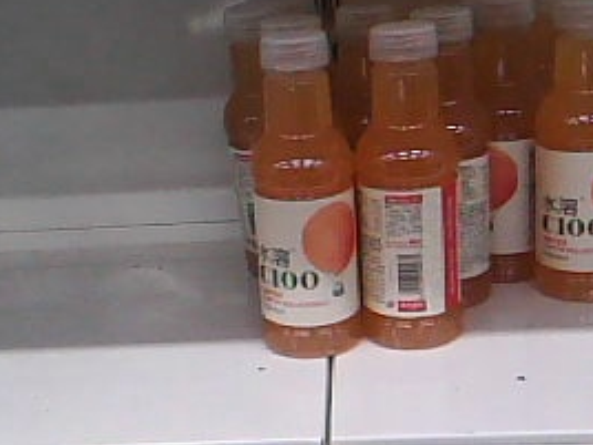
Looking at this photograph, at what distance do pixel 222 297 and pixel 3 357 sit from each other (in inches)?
6.24

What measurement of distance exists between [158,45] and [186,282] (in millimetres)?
190

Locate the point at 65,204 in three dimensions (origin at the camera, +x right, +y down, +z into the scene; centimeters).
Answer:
(-19.0, -1.4, 90.0)

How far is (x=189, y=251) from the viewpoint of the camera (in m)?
0.879

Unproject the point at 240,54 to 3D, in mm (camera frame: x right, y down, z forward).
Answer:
(-39, -113, 747)

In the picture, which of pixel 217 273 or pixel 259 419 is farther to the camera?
pixel 217 273

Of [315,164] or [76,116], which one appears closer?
[315,164]

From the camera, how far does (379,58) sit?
642 millimetres

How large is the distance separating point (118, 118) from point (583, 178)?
374mm

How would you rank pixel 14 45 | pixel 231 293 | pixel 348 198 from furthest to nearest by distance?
pixel 14 45, pixel 231 293, pixel 348 198

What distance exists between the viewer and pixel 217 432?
1.964ft

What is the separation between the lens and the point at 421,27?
635mm

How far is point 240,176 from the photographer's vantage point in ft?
2.560

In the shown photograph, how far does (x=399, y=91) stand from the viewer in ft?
2.112

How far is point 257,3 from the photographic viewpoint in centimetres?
84.7

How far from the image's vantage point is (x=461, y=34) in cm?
68.0

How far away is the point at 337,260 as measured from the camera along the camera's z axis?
662 mm

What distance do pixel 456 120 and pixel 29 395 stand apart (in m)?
0.310

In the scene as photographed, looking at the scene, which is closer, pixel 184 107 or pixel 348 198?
pixel 348 198

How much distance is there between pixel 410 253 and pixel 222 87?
10.90 inches

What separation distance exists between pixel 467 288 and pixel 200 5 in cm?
30.9

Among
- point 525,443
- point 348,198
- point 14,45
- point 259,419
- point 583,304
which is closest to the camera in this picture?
point 525,443

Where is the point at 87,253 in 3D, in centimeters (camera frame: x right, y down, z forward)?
(-17.1, 2.6, 89.0)
